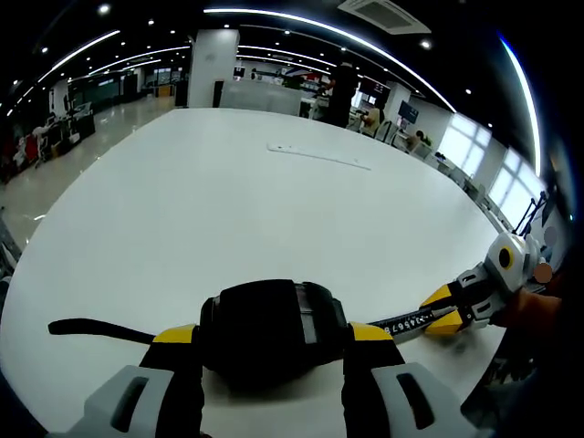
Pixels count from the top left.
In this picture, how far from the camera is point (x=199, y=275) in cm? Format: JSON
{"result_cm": 17.1}

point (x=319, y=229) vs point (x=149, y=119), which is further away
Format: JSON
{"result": "point (x=149, y=119)"}

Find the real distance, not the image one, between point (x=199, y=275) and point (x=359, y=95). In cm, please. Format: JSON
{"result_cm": 439.7}

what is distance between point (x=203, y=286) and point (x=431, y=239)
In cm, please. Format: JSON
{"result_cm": 40.9}

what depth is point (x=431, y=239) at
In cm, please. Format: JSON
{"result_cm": 31.2}

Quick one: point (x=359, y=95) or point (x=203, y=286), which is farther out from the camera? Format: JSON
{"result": "point (x=359, y=95)"}

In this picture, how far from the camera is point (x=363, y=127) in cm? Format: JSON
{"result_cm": 286.8}

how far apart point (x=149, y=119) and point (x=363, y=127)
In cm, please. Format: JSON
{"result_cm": 433.8}

